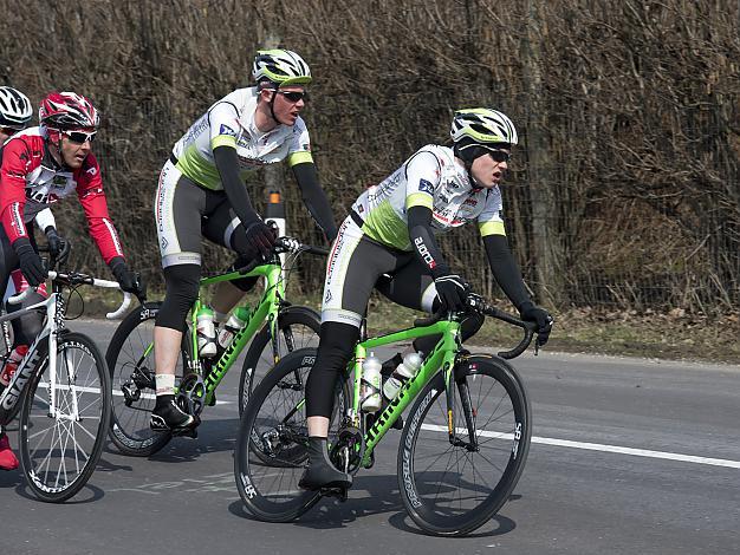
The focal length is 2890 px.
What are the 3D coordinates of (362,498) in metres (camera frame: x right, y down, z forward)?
(-0.04, 1.13, 14.77)

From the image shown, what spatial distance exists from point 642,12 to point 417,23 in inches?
141

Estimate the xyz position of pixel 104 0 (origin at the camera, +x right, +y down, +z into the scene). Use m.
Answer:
(-3.35, -3.50, 36.44)

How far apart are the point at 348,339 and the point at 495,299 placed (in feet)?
54.7

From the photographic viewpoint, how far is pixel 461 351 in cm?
1313

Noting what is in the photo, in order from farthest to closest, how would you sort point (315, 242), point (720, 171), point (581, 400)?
point (315, 242) > point (720, 171) > point (581, 400)

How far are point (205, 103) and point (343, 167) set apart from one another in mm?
3047

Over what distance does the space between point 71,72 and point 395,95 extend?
285 inches

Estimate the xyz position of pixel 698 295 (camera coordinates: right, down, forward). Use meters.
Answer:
(3.11, 0.17, 27.39)

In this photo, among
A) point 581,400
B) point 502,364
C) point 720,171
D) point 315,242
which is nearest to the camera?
point 502,364

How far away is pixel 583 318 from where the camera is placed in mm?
28609

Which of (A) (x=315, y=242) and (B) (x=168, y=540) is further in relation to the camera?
(A) (x=315, y=242)

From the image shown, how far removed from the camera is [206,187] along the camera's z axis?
1684cm

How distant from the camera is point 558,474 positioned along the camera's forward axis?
52.6 ft

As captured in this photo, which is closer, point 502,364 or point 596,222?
point 502,364

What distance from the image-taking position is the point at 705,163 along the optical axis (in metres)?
26.7

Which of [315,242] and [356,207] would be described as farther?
[315,242]

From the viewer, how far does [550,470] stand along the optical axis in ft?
53.3

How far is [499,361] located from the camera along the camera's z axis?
42.0 ft

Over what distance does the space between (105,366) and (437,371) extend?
2056 millimetres

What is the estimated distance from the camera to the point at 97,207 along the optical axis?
1658 cm

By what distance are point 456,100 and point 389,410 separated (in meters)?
15.8

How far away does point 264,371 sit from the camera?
54.3 ft
